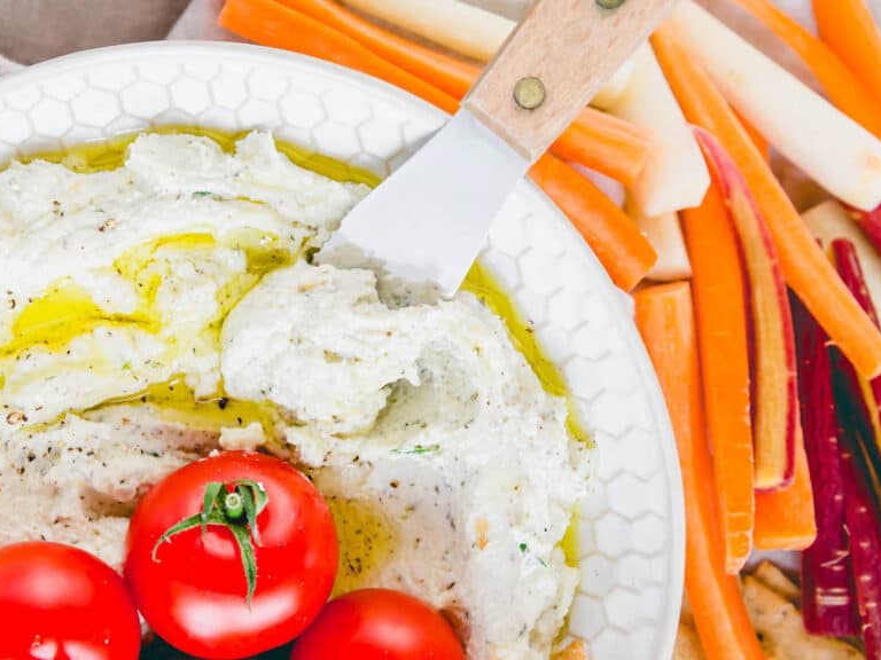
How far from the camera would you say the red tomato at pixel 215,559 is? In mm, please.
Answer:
~286 millimeters.
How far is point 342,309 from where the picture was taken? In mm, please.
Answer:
~314 millimeters.
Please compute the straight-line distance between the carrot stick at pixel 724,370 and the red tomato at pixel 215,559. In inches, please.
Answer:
~5.4 inches.
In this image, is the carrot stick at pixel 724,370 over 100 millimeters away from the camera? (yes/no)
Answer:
Yes.
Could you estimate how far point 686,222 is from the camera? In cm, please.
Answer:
~36.5 centimeters.
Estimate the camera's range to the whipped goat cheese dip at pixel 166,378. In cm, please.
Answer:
~32.9 centimeters.
